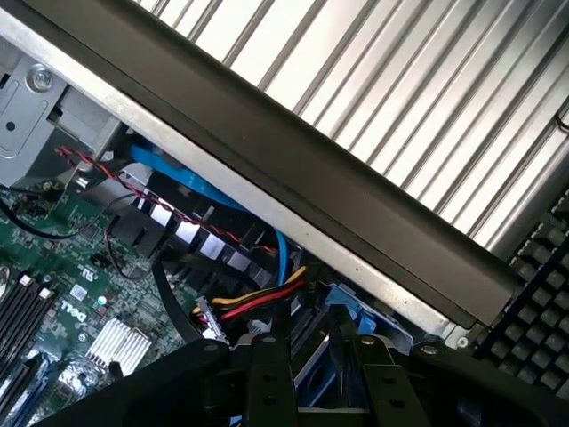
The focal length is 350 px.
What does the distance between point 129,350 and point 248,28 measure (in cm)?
31.9

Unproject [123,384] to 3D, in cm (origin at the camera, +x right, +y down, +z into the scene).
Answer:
(-3.9, 4.0, 8.3)

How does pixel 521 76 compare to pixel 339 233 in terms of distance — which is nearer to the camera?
pixel 339 233

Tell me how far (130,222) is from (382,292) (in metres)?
0.174

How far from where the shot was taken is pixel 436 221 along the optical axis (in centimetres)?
16.5

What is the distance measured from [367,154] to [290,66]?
0.363 ft

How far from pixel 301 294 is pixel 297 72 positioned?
23.6cm

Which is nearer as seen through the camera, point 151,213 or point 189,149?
point 189,149

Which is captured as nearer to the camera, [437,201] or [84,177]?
[84,177]

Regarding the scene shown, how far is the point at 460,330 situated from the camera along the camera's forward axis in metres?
0.165

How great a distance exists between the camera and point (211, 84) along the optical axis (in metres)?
0.157

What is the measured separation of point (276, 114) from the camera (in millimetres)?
160

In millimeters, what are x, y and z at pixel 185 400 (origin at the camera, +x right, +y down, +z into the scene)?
(-26, 47, 90)

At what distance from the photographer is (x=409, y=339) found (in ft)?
0.599

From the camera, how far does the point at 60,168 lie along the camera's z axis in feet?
0.860

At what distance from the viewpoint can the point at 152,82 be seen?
15.7 centimetres

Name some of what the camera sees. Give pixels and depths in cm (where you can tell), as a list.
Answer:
- disk (313, 360): 18.7 cm
- black case wall (293, 178): 15.8 cm
- blue cable (178, 174)

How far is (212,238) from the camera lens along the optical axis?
0.235 metres
